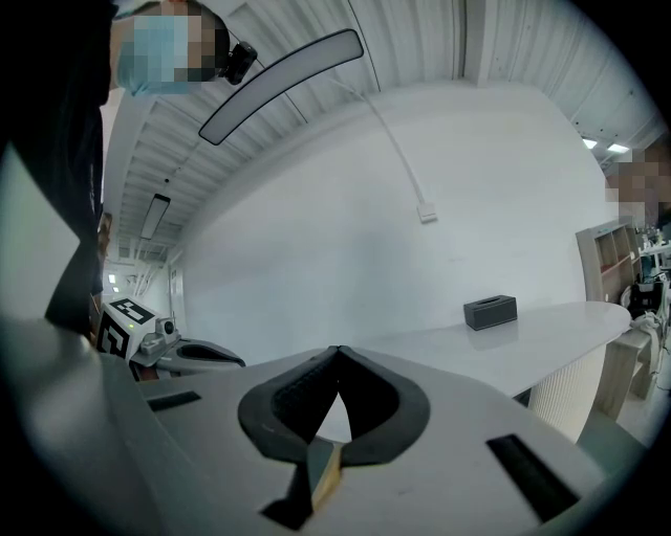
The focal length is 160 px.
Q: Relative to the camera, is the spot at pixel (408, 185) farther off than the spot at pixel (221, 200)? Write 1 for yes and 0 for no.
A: 0
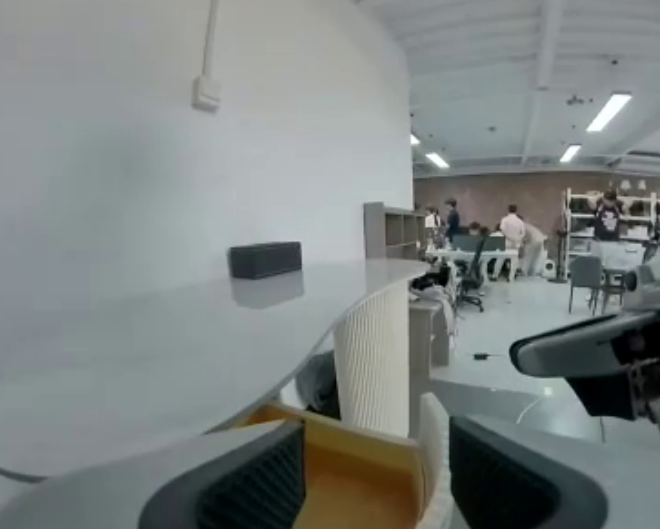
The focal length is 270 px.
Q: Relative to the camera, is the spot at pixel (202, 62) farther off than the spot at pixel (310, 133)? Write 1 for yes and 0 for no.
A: 0
